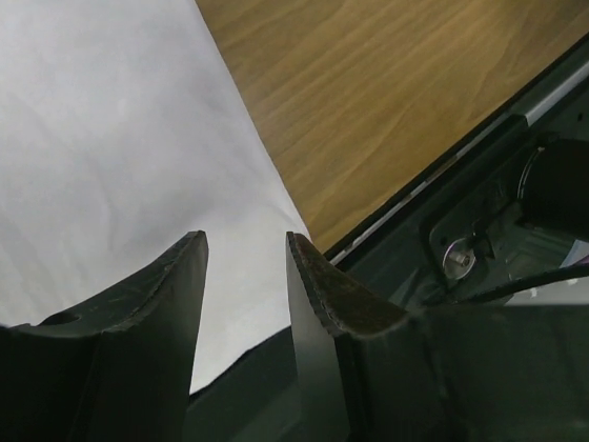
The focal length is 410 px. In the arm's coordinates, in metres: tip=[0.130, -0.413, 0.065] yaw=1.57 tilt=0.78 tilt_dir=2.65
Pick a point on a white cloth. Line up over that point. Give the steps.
White cloth: at (88, 134)
Spot straight below the gripper: (203, 209)
Gap right in the picture ~ -0.047 m
Gap up in the picture ~ 0.038 m
Picture right, in the arm's axes = (cos(yaw), sin(yaw)) = (cos(1.57), sin(1.57)) = (0.001, 1.000)
Picture up, in the arm's axes = (-sin(yaw), cos(yaw)) = (-1.000, 0.001)
Move = gap right * picture right + gap up * picture up = -0.047 * (0.001, 1.000) + 0.038 * (-1.000, 0.001) = (-0.038, -0.047) m
Goal = tip + move = (0.130, -0.413) + (-0.038, -0.047) = (0.092, -0.460) m
Length of the move = sqrt((-0.038)**2 + (-0.047)**2) = 0.060 m
Lined up before moving (within 0.02 m)? 0.060 >= 0.02, so no
